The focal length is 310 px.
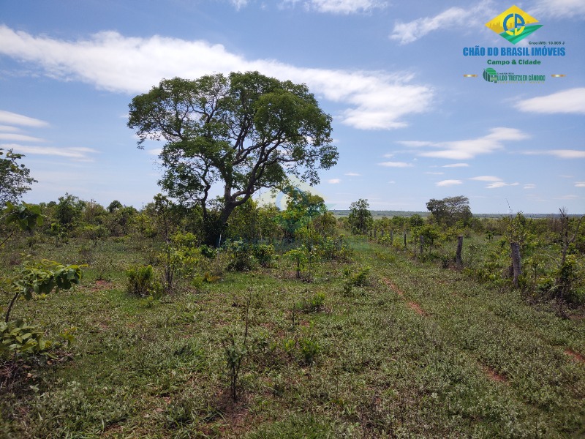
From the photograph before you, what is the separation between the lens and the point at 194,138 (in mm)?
20078

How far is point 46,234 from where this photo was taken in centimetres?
2306

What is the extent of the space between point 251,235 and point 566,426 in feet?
56.7

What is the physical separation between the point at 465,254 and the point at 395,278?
826 centimetres

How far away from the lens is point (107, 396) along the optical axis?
175 inches

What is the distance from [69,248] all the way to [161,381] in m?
16.8

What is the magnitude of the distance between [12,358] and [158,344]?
2.14 meters

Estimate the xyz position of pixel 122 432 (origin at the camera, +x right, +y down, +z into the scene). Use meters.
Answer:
(-2.12, 2.65, 3.86)

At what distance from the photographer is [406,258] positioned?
61.0ft

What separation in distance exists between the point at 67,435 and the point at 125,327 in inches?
135

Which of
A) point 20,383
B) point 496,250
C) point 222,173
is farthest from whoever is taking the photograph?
point 222,173

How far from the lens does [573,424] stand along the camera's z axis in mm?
4227

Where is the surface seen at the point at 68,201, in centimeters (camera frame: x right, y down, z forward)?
(-1784, -143, 2464)

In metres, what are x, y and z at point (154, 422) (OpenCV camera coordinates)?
(-1.80, 2.65, 4.04)

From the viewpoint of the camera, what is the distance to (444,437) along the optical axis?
381 cm

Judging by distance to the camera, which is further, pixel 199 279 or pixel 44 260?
pixel 199 279

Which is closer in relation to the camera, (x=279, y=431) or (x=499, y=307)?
(x=279, y=431)

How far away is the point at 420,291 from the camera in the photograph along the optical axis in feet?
35.7

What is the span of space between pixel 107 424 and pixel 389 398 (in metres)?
3.88

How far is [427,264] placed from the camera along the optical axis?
16422 mm

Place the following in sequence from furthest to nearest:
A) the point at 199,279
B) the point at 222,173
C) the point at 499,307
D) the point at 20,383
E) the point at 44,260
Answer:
the point at 222,173, the point at 199,279, the point at 499,307, the point at 20,383, the point at 44,260

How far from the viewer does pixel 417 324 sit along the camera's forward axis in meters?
7.57

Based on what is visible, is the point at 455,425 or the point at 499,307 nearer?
the point at 455,425
